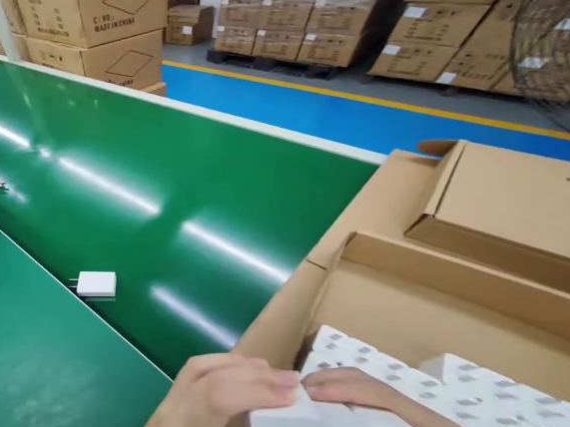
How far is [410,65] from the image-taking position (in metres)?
2.44

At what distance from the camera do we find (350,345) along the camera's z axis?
0.38m

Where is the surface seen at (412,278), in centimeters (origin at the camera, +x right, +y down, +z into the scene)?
(13.1, 9.6, 50.8)

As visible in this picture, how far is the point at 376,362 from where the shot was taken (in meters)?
0.38

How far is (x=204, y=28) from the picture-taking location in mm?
2880

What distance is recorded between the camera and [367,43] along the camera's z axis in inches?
91.33

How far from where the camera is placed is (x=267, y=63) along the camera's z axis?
2575 mm

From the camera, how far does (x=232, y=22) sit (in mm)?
2384

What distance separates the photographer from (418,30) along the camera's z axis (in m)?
2.27

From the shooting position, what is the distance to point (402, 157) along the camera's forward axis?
0.72 metres
